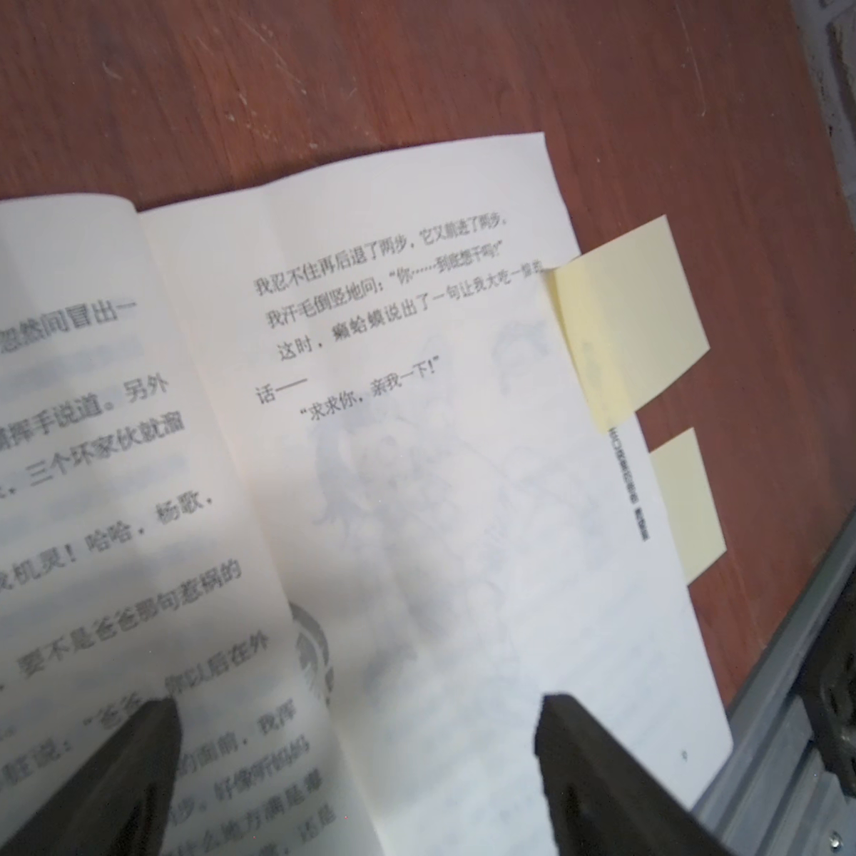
Query: Is the page seen at column 466, row 524 at a distance of less than 4.3 centimetres from the tips of the gripper fingers?
A) No B) Yes
Result: A)
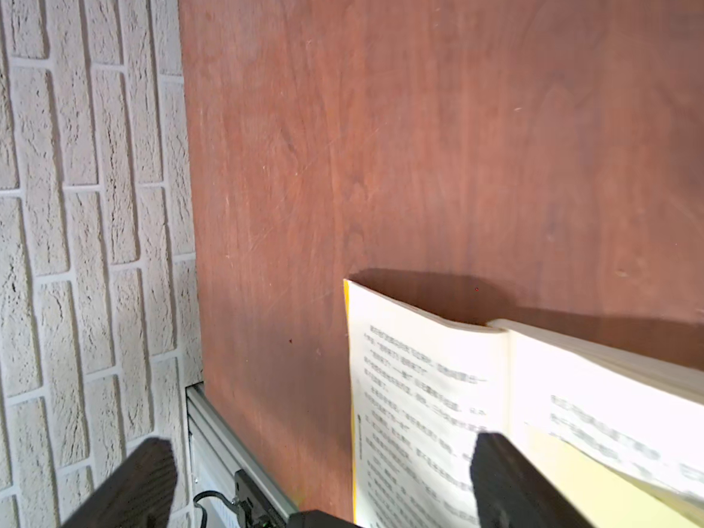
Query: Is the page seen at column 426, row 365 at a distance of less than 7 centimetres from the tips of the gripper fingers?
A) Yes B) No
Result: B)
